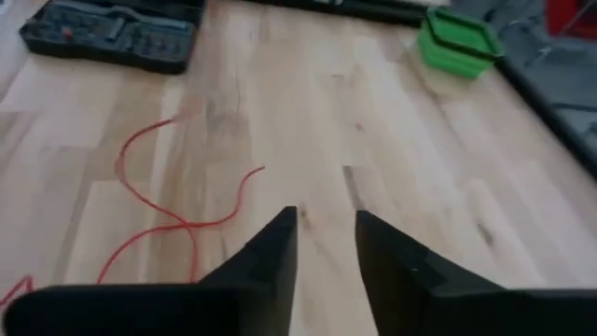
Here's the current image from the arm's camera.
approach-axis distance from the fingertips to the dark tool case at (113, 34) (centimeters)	25.9
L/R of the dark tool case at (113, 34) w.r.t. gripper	left
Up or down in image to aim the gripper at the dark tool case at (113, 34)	up
